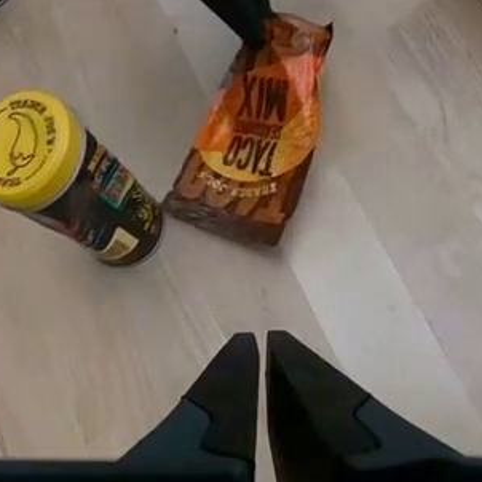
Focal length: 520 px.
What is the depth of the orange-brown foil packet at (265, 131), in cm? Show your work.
Physical size ≈ 12.3 cm
Edges: (215, 234), (317, 26)
Size in pixels = √((317 - 215)² + (234 - 26)²) = 232 px
Distance from the camera = focal length × physical size / size in pixels = 520 × 12.3 / 232 = 27.6 cm
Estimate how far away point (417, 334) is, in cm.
24.8
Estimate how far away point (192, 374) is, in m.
0.271
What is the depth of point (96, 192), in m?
0.222
